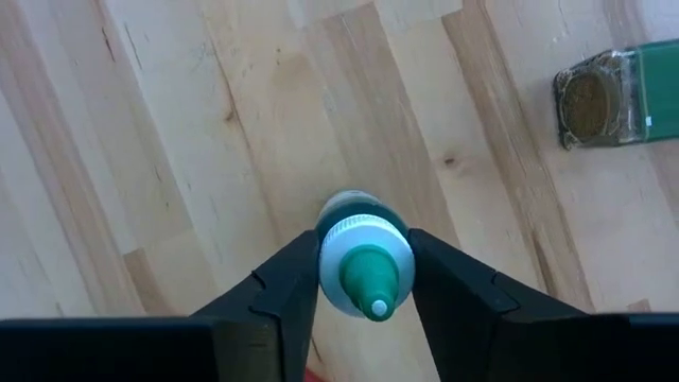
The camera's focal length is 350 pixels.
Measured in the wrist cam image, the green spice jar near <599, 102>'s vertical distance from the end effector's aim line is 3.9 cm up.
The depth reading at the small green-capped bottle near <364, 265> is 8.8 cm.
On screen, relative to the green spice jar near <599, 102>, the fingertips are lower.
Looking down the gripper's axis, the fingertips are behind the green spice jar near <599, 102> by 6.0 cm.
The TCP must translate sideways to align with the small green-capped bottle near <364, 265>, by 0.3 cm to the left.
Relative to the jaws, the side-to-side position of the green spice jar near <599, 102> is 10.6 cm to the right.
